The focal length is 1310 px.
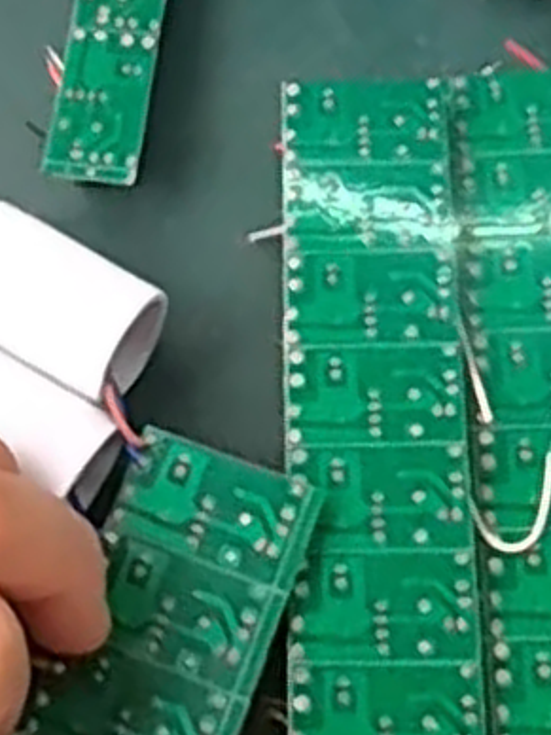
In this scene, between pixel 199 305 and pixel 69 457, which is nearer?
pixel 69 457

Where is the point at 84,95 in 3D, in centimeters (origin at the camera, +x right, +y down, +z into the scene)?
(-4.3, -6.1, 28.7)

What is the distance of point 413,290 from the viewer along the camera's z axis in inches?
10.82

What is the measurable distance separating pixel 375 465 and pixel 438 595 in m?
0.027

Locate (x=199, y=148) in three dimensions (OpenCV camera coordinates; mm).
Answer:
(-18, -51, 301)

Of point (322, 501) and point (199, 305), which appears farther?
point (199, 305)

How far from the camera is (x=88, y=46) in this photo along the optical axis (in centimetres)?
29.2

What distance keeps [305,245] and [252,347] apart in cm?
2.7

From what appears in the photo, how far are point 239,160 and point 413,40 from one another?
54 mm

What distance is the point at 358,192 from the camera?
28.1 centimetres

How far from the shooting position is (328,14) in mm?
315

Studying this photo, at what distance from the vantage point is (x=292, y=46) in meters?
0.311

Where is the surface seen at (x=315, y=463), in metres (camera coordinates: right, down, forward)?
(0.008, 0.019, 0.265)

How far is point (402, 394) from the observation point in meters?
0.267

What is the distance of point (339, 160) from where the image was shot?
282 millimetres

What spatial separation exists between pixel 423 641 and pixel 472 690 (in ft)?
0.040

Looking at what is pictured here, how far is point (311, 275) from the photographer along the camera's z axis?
0.276m

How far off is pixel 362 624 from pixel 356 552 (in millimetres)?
13

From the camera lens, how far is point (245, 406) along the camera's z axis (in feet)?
0.940
